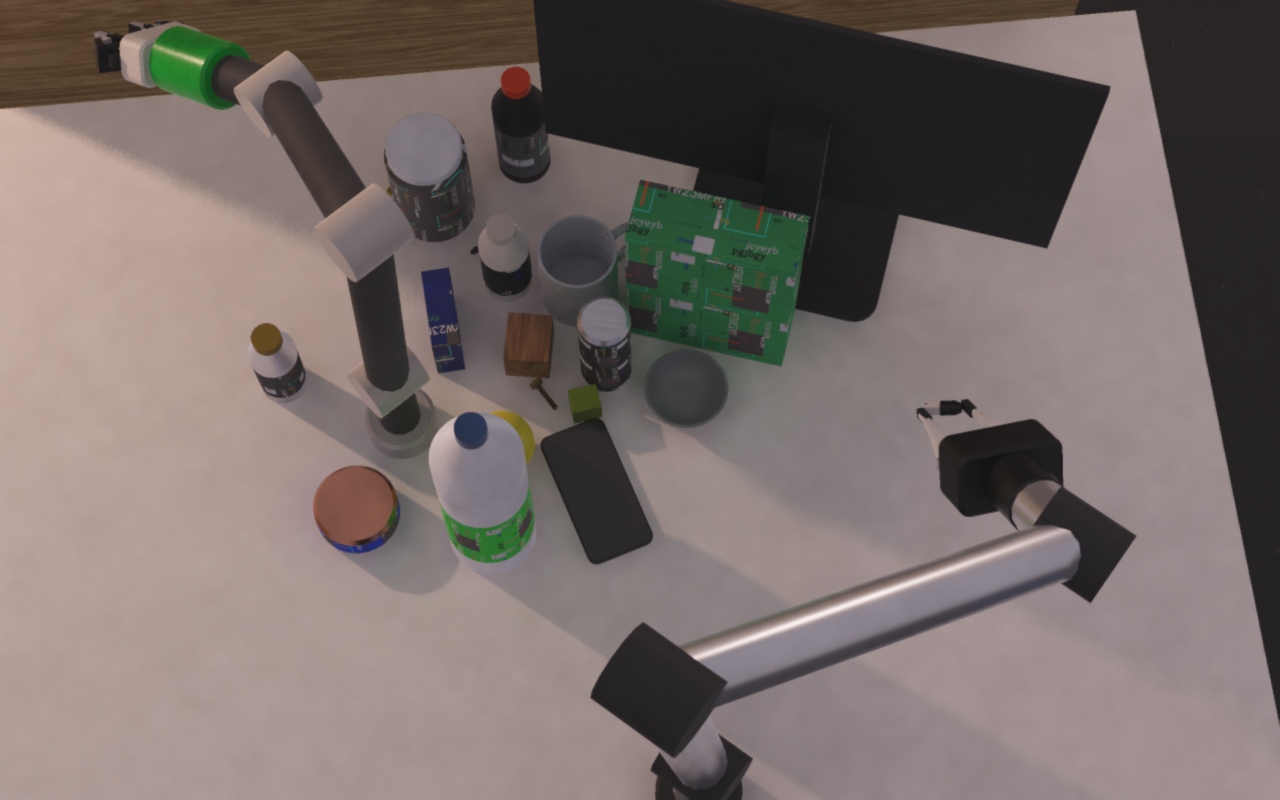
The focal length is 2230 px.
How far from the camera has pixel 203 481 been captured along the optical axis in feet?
7.512

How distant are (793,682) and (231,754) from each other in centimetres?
55.7

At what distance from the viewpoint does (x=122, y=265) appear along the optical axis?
2.376 m

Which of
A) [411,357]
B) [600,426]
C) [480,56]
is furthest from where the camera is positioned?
[480,56]

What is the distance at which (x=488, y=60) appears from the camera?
2.776 meters

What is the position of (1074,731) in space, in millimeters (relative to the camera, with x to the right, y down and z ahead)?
(427, 326, 2195)

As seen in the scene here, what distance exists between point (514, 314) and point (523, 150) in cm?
17.6

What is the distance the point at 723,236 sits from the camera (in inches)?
83.53

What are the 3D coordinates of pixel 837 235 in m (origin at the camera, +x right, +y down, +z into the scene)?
(0.210, -0.175, 2.375)

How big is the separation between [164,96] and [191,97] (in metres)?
0.373

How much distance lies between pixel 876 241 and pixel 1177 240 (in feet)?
1.057

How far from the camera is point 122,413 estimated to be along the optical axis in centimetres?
231.6

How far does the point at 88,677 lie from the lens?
7.274 ft

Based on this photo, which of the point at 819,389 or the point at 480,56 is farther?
the point at 480,56

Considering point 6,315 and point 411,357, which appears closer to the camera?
point 411,357

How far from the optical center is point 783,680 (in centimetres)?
156.0

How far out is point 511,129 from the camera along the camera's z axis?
2.294 metres
